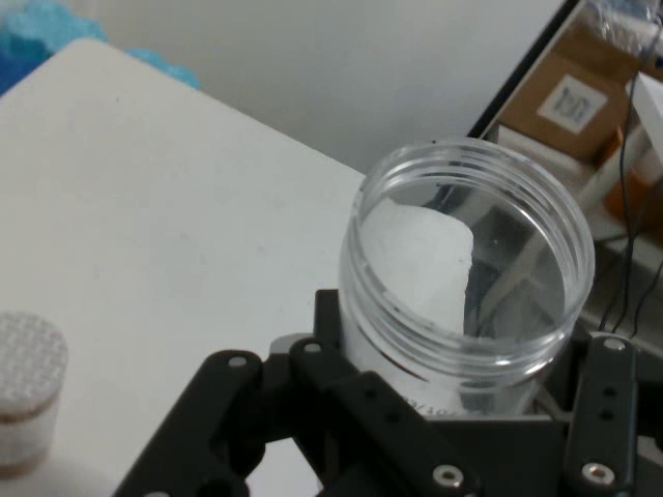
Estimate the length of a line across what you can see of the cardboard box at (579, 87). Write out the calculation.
Physical span: about 23.6 cm
Opposite edges: (547, 144), (606, 42)
Span in the image = sqrt((606 - 547)^2 + (144 - 42)^2) = 118 px
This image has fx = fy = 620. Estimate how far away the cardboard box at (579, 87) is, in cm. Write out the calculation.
Distance from the camera = focal length * physical span / span in the image = 620 * 23.6 / 118 = 124.0 cm
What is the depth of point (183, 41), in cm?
119.5
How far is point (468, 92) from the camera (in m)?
1.177
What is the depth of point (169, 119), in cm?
77.8
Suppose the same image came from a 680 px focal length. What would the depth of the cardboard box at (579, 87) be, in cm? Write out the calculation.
Distance from the camera = focal length * physical span / span in the image = 680 * 23.6 / 118 = 136.0 cm
